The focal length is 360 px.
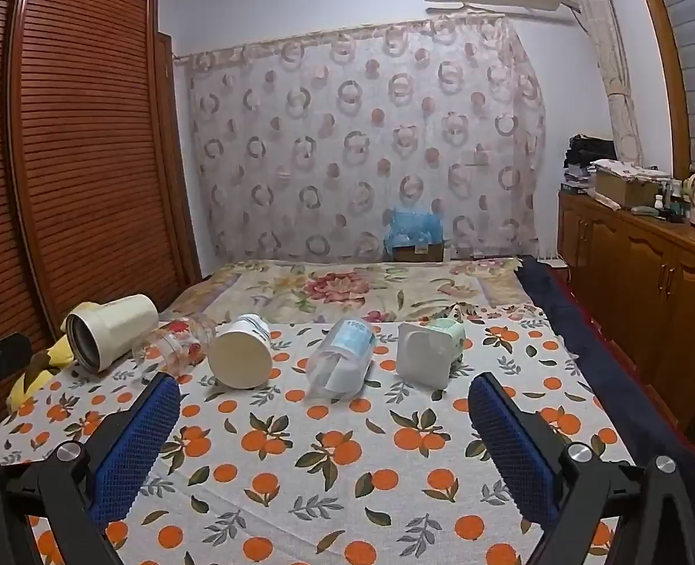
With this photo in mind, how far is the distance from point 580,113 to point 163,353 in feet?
8.284

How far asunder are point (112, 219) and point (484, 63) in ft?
7.029

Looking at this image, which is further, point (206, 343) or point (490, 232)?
point (490, 232)

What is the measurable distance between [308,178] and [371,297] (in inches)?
48.01

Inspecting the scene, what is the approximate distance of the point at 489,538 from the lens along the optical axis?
17.9 cm

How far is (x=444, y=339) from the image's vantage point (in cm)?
33.2

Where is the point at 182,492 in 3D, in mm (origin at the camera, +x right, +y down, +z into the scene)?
(-132, 173, 231)

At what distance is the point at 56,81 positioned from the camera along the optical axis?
0.673 meters

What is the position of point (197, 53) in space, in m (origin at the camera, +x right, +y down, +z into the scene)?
(-1.030, -1.619, 1.955)

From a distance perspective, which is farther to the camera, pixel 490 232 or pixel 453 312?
pixel 490 232

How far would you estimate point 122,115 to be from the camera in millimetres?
1017

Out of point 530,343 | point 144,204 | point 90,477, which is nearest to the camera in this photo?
point 90,477

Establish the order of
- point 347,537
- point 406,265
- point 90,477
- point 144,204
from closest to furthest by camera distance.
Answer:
point 90,477 < point 347,537 < point 144,204 < point 406,265

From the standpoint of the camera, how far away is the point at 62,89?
708 millimetres

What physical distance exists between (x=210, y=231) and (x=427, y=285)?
1710 millimetres

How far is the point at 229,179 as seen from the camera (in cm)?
224.6

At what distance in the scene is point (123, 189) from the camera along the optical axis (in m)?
1.069

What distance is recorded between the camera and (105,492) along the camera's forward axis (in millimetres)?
57

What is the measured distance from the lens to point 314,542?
0.193 metres

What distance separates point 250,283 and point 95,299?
0.639m

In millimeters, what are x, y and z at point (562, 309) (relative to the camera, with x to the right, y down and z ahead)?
(700, 88, 999)

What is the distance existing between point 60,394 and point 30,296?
63.1 cm

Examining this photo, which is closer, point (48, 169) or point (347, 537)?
point (347, 537)
